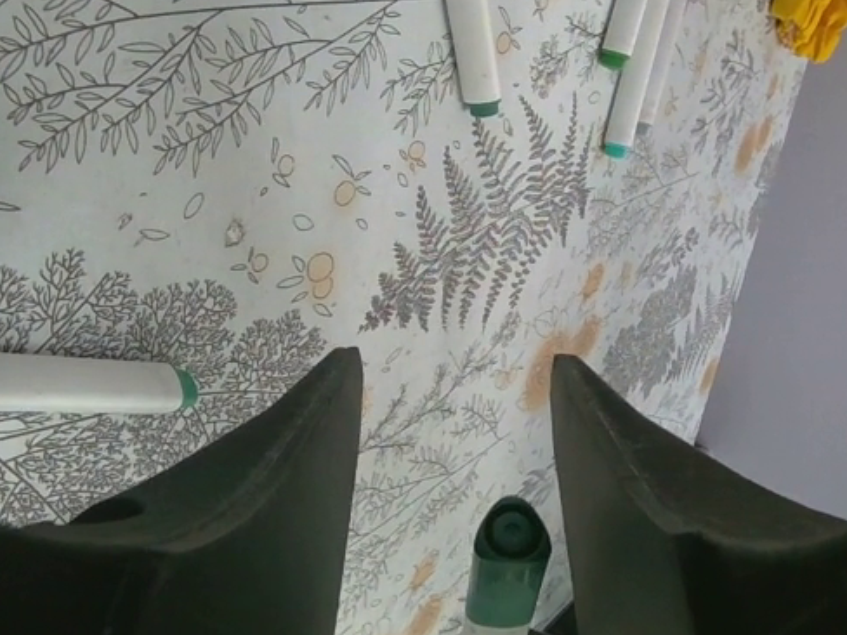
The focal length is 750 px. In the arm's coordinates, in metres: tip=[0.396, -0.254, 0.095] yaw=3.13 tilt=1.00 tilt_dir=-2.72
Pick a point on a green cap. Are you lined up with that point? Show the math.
Green cap: at (511, 543)
Spot straight below the gripper: (193, 249)
Offset right in the image ~ -0.025 m, after correcting for the viewing angle (in raw pixels, the point is right of the landing spot)
Offset up in the image ~ -0.008 m
Image right, in the arm's axes = (cos(yaw), sin(yaw)) = (cos(3.13), sin(3.13)) = (-1.000, 0.012)
Image up, in the arm's axes = (-sin(yaw), cos(yaw)) = (-0.012, -1.000)
Move = offset right * image right + offset up * image up = -0.025 * (-1.000, 0.012) + (-0.008) * (-0.012, -1.000) = (0.025, 0.008) m
Target = tip + move = (0.396, -0.254) + (0.025, 0.008) = (0.421, -0.246) m
Length of the move = sqrt(0.025**2 + 0.008**2) = 0.026 m
Lined up (within 0.02 m)? 0.026 >= 0.02, so no
